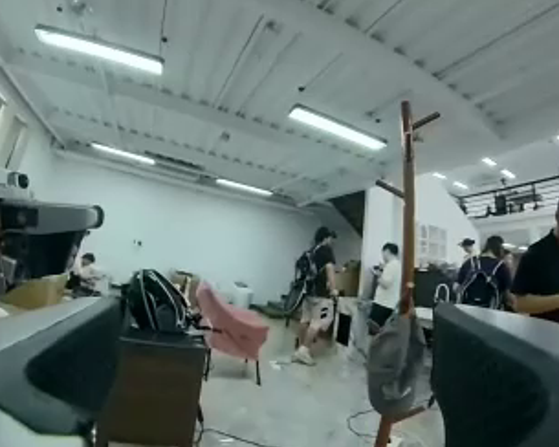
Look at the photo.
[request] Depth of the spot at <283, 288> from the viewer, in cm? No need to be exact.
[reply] 605
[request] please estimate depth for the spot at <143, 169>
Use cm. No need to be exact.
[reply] 514
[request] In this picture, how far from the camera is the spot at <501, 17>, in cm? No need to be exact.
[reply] 131
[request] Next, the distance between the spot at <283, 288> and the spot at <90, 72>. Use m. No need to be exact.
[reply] 5.25
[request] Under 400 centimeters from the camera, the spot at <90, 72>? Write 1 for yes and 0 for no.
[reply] 1
